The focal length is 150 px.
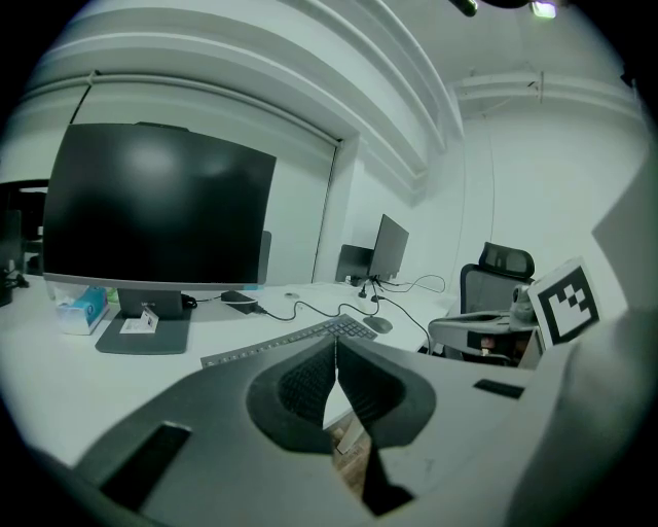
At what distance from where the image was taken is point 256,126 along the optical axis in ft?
2.18

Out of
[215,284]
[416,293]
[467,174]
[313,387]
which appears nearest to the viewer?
[313,387]

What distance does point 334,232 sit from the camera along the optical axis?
1004 mm

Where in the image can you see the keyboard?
(298, 338)

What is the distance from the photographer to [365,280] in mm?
1097

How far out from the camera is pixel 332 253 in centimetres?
100.4

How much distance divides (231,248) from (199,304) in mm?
275

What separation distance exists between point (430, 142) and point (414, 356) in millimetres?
2247

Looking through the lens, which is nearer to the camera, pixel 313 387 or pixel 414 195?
pixel 313 387

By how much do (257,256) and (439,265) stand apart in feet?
5.32

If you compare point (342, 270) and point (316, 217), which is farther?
point (316, 217)

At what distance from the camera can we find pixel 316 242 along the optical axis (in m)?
1.09

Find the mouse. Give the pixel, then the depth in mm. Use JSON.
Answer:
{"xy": [378, 324], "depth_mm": 476}

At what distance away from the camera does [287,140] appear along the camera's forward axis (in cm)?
79.8

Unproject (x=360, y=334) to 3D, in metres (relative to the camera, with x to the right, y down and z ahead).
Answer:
(0.080, 0.205, 0.415)

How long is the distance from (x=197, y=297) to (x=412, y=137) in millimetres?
1906

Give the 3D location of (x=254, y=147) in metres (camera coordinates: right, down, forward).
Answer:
(-0.434, -0.641, 0.702)

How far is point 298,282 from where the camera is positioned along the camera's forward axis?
107.3 cm

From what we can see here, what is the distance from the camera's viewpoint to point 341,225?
3.149 feet
